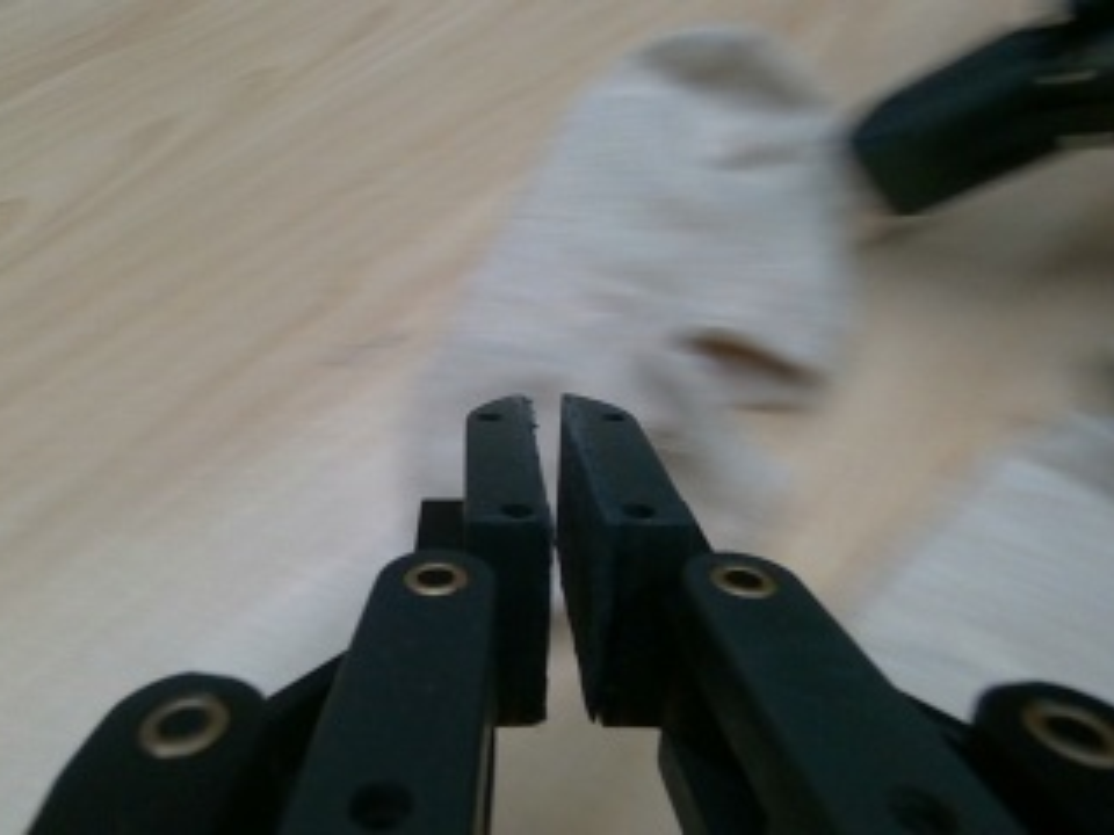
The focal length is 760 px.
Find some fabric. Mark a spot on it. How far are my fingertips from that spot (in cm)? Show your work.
Where the fingertips would meet: at (538, 461), depth ≈ 11.2 cm
Fabric: at (656, 304), depth ≈ 17.5 cm
Ahead = object depth - fingertip depth = 17.5 - 11.2 = 6.3 cm
Right of the fingertips ≈ 3.3 cm
Down from the fingertips ≈ -3.3 cm
Distance = sqrt(ahead^2 + right^2 + down^2) = sqrt(6.3^2 + 3.3^2 + (-3.3)^2) = 7.8 cm
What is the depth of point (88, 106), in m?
0.234
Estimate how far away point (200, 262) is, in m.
0.193
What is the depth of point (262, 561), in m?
0.148
